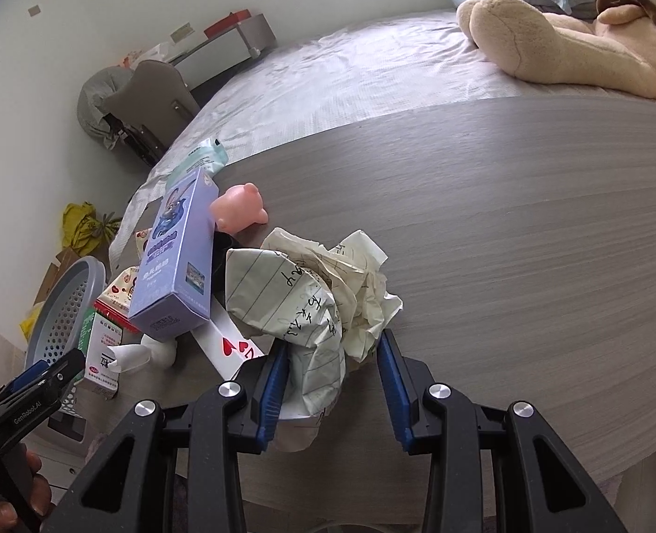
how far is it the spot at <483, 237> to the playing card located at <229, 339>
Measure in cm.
15.5
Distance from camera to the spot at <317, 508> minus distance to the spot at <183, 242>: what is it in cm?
-6.0
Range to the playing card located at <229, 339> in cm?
15.2
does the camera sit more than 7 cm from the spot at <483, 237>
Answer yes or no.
yes
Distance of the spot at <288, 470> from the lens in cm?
11.4
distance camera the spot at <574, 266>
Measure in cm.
11.2
